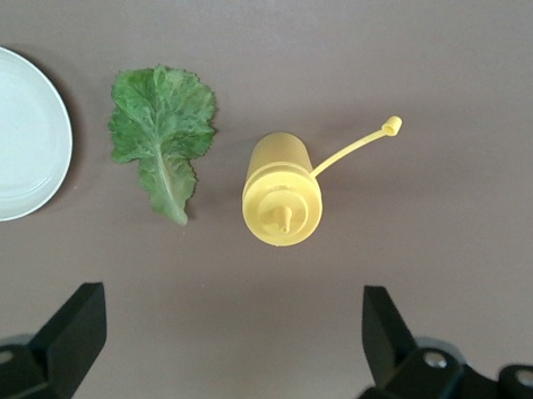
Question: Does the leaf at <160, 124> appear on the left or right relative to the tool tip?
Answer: That's left.

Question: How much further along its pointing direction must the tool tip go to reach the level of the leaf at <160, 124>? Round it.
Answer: 13 inches or so.

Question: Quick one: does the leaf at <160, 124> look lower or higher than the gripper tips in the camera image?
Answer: The leaf at <160, 124> is higher in the camera image.

